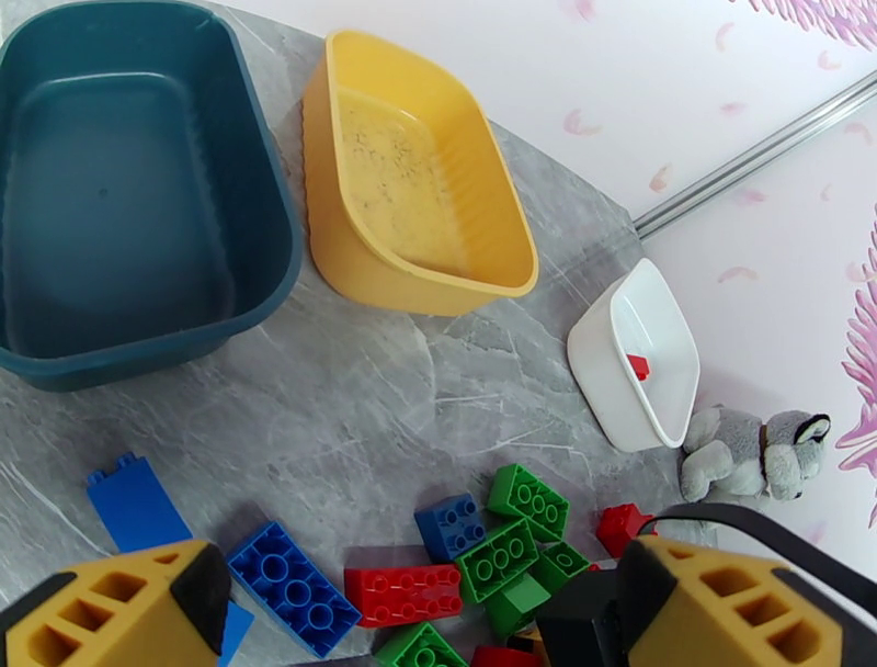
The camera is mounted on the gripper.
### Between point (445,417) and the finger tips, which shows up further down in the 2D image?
the finger tips

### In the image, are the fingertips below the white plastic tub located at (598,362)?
yes

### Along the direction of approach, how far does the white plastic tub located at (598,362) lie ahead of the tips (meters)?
about 0.279 meters

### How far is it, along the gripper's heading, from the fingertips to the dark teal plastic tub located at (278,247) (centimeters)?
about 14.5 centimeters

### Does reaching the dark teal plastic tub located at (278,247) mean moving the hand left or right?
left

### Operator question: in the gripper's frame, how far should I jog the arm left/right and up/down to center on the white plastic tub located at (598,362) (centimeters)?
15.2 centimeters right and 10.9 centimeters down

